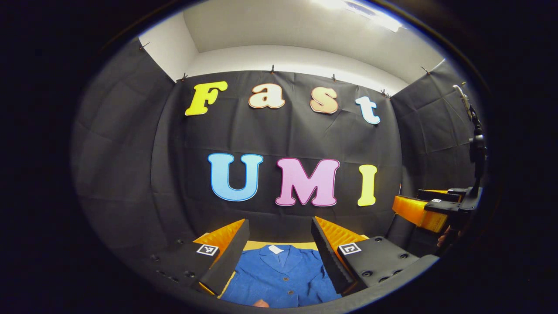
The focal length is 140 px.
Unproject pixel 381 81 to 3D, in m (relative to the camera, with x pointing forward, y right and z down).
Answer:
(0.884, 1.015, -0.898)

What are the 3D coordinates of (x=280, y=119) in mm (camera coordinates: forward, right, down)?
(788, 4, -277)

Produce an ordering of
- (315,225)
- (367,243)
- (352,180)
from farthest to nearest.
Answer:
(352,180) → (315,225) → (367,243)

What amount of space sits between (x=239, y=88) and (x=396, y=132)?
1.249 m

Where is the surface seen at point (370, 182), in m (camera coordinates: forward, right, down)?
(0.767, 0.596, 0.159)

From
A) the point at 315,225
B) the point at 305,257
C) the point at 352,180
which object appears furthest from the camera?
the point at 352,180

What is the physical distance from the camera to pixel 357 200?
0.759 metres

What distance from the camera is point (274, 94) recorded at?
2.624ft

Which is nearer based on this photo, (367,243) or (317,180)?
(367,243)

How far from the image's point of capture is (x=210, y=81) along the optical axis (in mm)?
789

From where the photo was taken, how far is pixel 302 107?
800mm

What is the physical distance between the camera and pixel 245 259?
0.530 meters

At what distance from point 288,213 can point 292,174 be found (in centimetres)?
26.2

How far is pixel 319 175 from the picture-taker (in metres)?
0.768

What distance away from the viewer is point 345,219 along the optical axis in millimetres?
747

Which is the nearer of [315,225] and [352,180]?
[315,225]

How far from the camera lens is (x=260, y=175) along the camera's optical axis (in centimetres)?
76.4

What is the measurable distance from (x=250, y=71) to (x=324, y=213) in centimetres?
121.3

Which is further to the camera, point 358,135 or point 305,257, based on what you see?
point 358,135

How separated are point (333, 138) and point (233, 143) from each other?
1.939ft

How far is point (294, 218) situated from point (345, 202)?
33.7 cm

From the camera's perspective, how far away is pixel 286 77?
32.17 inches

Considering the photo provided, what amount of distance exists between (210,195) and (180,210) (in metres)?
0.301
